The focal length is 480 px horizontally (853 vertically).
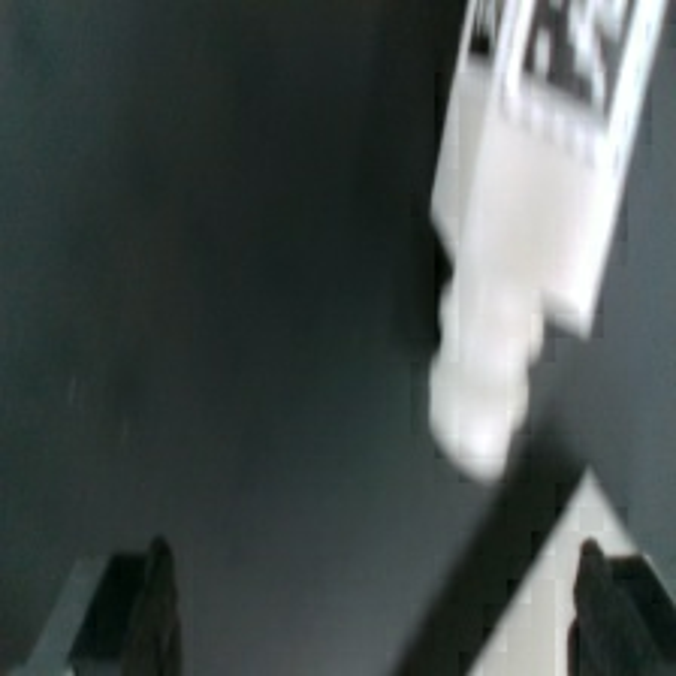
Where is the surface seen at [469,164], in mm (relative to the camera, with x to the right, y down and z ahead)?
(31, -23, 118)

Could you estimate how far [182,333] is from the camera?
0.14 m

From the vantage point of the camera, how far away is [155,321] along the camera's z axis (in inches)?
5.43

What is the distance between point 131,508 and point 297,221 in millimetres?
72

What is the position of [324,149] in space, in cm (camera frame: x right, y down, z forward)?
(-0.5, -2.9, 13.2)

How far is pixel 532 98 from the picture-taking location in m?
0.11

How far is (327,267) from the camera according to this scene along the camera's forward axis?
0.452ft

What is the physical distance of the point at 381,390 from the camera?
14.4cm

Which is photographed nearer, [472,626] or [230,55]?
[230,55]

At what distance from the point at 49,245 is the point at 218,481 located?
6.0 cm

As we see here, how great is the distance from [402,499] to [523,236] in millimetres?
60

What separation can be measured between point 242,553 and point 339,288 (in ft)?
0.19

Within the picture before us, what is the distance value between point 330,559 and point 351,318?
4.6 cm

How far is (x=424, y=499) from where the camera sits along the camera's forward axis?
5.93 inches

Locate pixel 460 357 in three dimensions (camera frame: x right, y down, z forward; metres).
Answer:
(0.031, 0.004, 0.127)

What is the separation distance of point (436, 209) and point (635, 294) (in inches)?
2.46

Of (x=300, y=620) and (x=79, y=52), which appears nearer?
(x=79, y=52)

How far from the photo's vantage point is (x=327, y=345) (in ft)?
0.46

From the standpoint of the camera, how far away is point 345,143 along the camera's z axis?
13.2cm

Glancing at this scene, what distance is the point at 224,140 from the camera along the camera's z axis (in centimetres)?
13.1

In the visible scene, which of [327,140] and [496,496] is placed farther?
[496,496]
